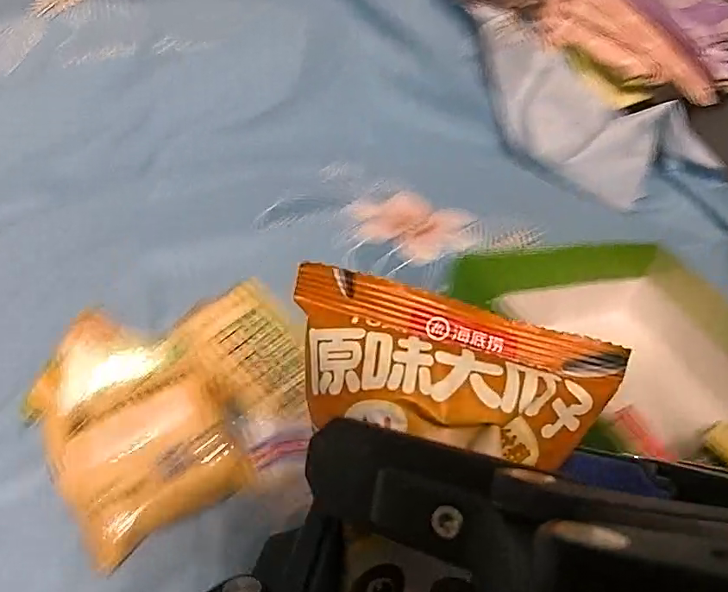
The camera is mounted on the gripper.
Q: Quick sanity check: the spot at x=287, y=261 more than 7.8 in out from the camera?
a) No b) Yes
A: b
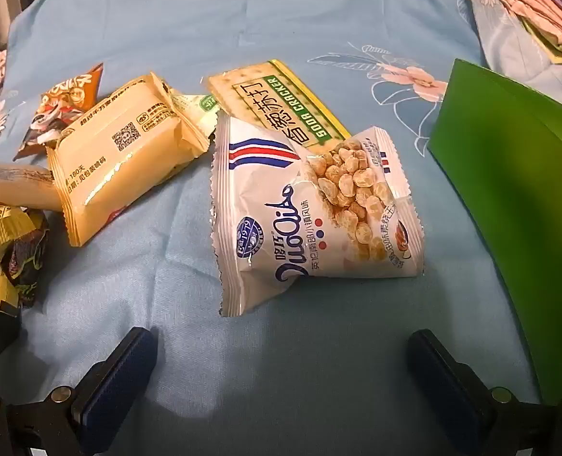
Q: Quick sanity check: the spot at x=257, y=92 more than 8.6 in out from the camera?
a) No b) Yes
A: a
